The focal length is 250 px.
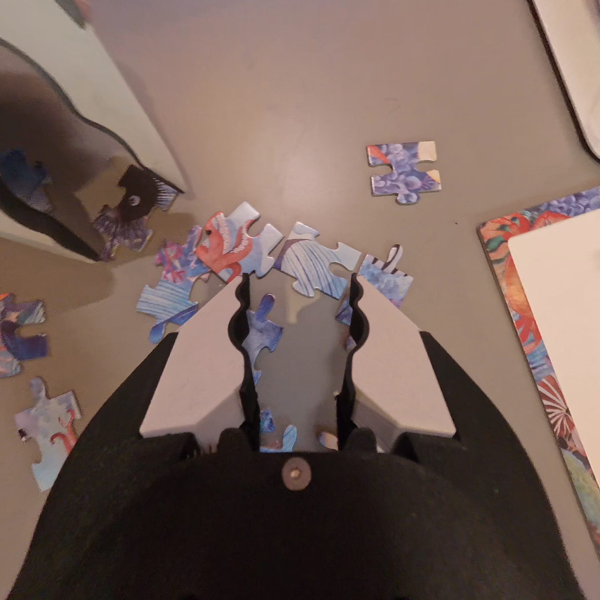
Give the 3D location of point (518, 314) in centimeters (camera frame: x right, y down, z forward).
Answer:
(14.3, 0.9, 16.5)

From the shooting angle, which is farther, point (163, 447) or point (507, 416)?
point (507, 416)

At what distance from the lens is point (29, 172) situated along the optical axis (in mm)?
155

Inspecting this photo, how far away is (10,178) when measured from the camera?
15.4 cm

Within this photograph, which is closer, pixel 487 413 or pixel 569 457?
pixel 487 413

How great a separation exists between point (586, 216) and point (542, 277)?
0.06 metres

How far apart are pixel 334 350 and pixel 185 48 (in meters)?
0.22

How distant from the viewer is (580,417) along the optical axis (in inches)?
6.40

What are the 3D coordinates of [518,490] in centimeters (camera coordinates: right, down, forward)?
(4.4, 3.8, 5.1)

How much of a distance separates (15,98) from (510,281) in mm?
337

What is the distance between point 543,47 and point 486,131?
0.08m

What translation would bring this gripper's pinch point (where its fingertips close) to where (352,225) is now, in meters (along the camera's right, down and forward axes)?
(0.034, -0.034, 0.013)

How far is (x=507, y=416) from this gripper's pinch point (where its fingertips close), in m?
0.16

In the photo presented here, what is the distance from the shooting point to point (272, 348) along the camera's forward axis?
0.16m

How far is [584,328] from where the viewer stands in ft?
0.55

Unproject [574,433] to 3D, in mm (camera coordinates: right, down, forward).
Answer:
(176, 86, 162)

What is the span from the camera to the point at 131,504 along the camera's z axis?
1.78 inches

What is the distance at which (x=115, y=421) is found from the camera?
0.06 m

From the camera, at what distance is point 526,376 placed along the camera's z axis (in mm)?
164

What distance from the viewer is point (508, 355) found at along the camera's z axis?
16.4 centimetres

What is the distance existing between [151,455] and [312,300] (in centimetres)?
11.8

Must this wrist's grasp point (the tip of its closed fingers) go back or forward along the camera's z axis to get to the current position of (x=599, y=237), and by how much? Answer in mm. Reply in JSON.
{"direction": "forward", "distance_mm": 20}

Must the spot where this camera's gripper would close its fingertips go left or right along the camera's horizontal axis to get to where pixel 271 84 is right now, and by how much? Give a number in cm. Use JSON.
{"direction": "left", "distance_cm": 2.0}

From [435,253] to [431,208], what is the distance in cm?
3.1
